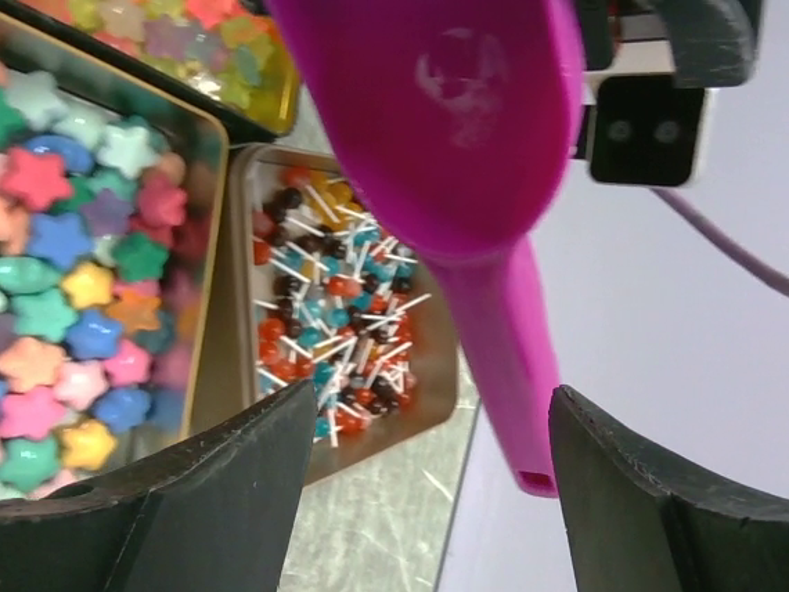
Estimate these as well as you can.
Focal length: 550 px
Is the tool tip closer to the gold tin at 226,379 or the purple scoop?
[a] the purple scoop [b] the gold tin
[a]
